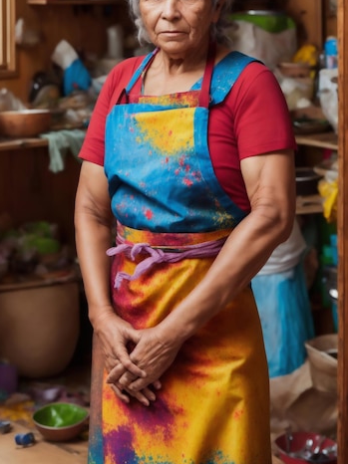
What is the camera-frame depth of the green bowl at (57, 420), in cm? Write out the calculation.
Opposite edges: (32, 419), (89, 419)
True span across the line of sight ~ 23.1 cm
Span in pixels = 89 - 32 = 57 px
Focal length ~ 970 px
Depth = focal length * true span / span in pixels = 970 * 23.1 / 57 = 393.1 cm
